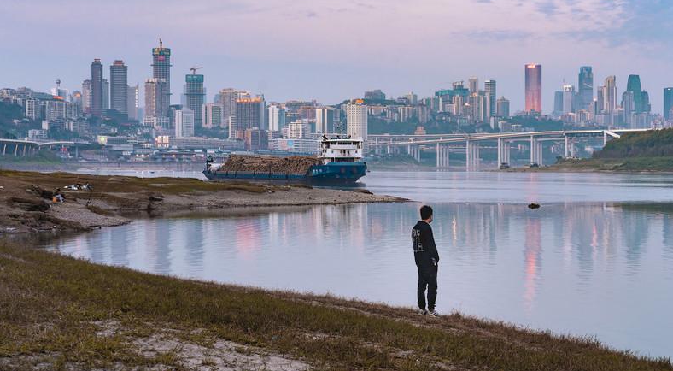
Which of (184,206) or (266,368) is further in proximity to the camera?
(184,206)

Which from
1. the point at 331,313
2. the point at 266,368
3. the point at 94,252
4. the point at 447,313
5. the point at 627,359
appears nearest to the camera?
the point at 266,368

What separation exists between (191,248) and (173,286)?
67.7 feet

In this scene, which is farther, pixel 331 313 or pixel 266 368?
pixel 331 313

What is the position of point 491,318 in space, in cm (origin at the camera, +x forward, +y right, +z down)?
(2085, 409, 351)

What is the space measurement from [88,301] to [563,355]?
8.60 m

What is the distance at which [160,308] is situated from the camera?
49.1 ft

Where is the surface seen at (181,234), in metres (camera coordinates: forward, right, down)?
(45.43, -8.59, 2.75)

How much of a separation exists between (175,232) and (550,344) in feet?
114

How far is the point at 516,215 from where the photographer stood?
208 ft

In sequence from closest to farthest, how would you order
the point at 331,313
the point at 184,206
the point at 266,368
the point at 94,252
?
the point at 266,368 < the point at 331,313 < the point at 94,252 < the point at 184,206

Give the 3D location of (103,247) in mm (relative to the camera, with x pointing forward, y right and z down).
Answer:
(37434, -10561, 2836)

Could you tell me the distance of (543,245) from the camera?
135 feet

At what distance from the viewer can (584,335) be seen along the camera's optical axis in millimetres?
18567

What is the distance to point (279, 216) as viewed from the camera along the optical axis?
2426 inches

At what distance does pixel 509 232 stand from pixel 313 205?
31.5 m

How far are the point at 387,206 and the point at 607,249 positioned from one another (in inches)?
1508

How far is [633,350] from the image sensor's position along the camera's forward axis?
55.1 feet

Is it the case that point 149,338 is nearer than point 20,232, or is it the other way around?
point 149,338

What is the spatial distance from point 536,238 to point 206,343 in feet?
117

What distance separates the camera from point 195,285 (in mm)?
19500

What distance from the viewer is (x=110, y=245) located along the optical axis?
38404 mm

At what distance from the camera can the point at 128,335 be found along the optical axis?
12.2m
